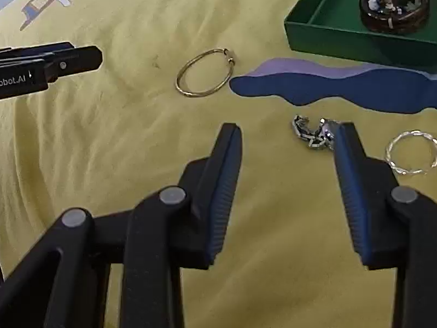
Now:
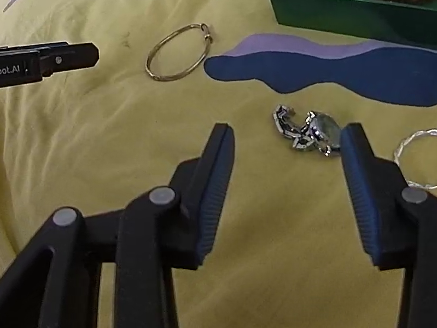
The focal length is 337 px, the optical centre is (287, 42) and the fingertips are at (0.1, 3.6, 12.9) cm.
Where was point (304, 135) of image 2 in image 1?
[317, 137]
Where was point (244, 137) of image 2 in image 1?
[267, 140]
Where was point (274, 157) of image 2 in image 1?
[294, 155]
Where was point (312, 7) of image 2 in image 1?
[319, 37]
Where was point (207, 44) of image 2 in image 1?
[230, 66]
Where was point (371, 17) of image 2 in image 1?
[367, 45]
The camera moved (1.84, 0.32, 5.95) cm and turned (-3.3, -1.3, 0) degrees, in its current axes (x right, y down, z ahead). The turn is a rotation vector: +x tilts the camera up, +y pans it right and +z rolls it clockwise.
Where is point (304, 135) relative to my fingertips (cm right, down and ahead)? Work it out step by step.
In image 1: (317, 137)
Lens distortion: small
Without the rotation = (317, 137) rotated by (3.3, 1.3, 0) degrees = (324, 117)
Parallax in x = 324 - 304 = 20 px
Pixels from centre = 324 - 287 = 37 px
Depth = (focal length * move right - pixels from centre * move ahead) / parallax = (337 * 1.84 - 37 * 5.95) / 20 = (620.08 - 220.15) / 20 = 399.93 / 20 = 20.0 cm
Right of the camera: about 1.0 cm
Down from the camera: about 5.7 cm
From the fingertips = (right, down, depth) - fingertips = (1.0, 5.7, 20.0) - (0.1, 3.6, 12.9) = (0.9, 2.1, 7.1) cm
Is that point where the fingertips would close? no
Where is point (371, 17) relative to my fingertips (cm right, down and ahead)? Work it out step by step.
In image 1: (367, 45)
Lens distortion: small
Without the rotation = (367, 45) rotated by (3.3, 1.3, 0) degrees = (375, 26)
Parallax in y = 26 - 17 = 9 px, too small to triangulate
Estimated depth: about 22.3 cm
Right of the camera = (x - centre x) * depth / focal length = (371 - 287) * 22.3 / 337 = 5.6 cm
Down from the camera = (y - centre y) * depth / focal length = (17 - 42) * 22.3 / 337 = -1.7 cm
From the fingertips = (right, down, depth) - fingertips = (5.6, -1.7, 22.3) - (0.1, 3.6, 12.9) = (5.5, -5.3, 9.4) cm
Is that point where the fingertips would close? no
